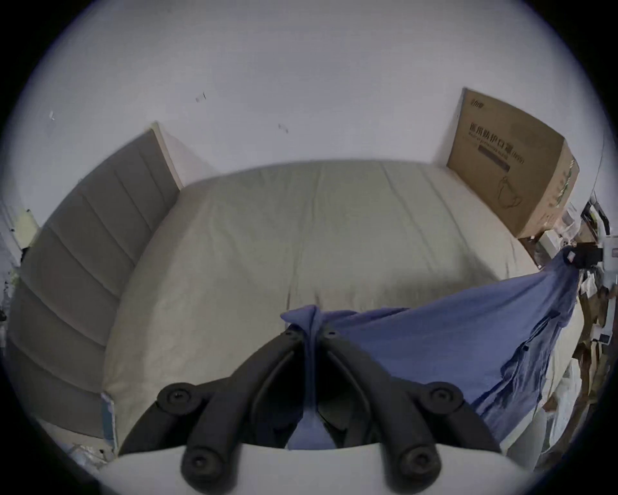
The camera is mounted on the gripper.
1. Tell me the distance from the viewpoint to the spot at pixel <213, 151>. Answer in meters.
around 0.706 m
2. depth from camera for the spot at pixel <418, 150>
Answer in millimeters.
around 767 mm
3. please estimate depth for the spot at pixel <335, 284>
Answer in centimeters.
around 37.5 cm
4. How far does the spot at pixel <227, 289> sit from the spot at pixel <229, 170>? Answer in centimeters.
around 66.2 cm
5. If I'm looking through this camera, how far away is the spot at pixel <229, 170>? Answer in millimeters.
around 794 mm
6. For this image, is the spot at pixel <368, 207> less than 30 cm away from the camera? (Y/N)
N
